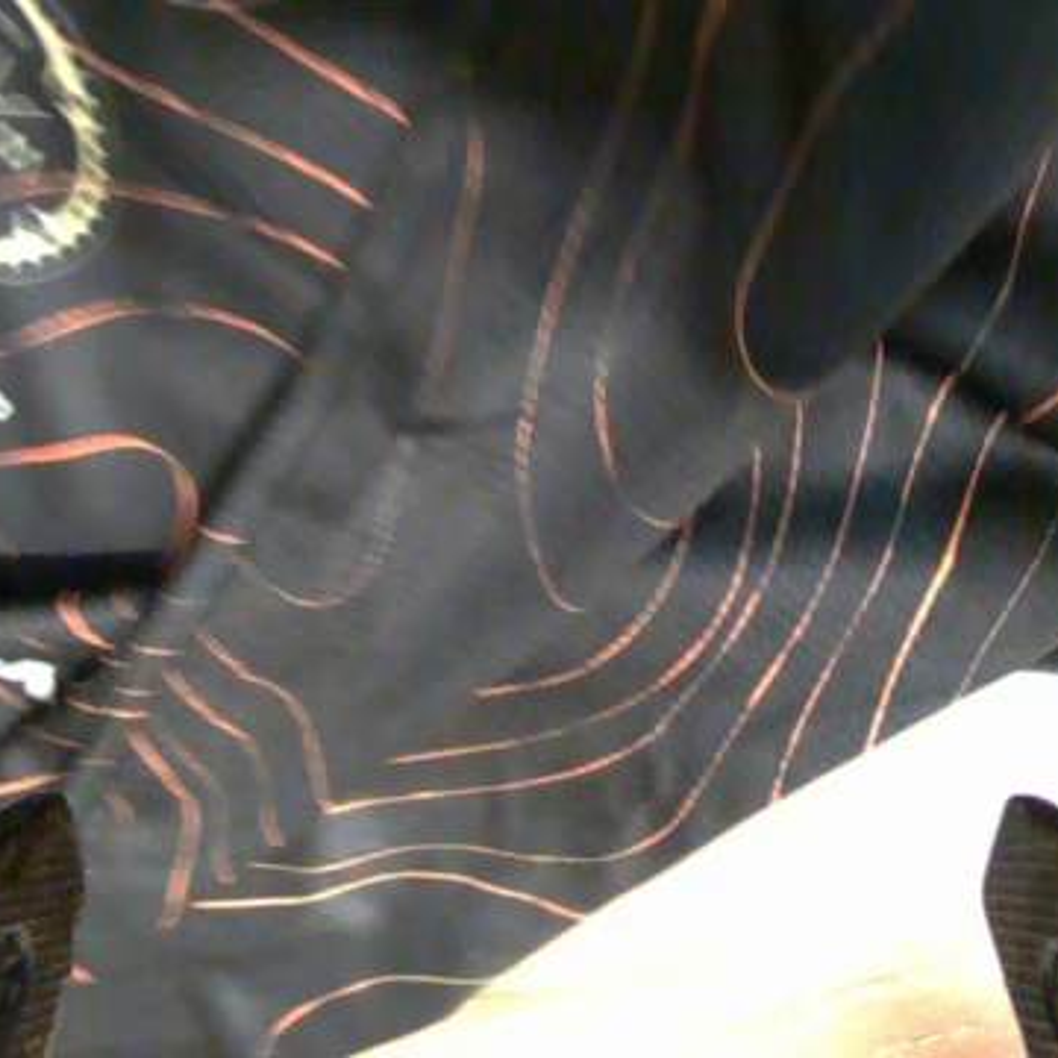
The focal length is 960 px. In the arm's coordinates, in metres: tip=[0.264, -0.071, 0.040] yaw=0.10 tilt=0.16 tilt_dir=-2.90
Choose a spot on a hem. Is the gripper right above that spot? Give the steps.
Hem: pixel (891, 747)
Where the gripper would land: (583, 623)
Offset right in the picture ~ 0.049 m
Offset up in the picture ~ -0.023 m
Picture right, in the arm's axes = (cos(yaw), sin(yaw)) = (cos(0.10), sin(0.10)) = (0.995, 0.100)
Picture up, in the arm's axes = (-sin(yaw), cos(yaw)) = (-0.100, 0.995)
Move = offset right * picture right + offset up * picture up = 0.049 * (0.995, 0.100) + (-0.023) * (-0.100, 0.995) = (0.051, -0.018) m
New position = tip + move = (0.264, -0.071) + (0.051, -0.018) = (0.315, -0.089) m
Distance to move = sqrt(0.051**2 + (-0.018)**2) = 0.054 m
Lined up (within 0.02 m)? 0.054 >= 0.02, so no
